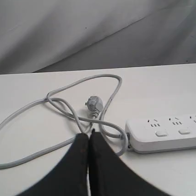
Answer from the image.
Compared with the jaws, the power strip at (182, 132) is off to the right.
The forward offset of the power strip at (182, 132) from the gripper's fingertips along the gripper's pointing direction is 23.2 cm.
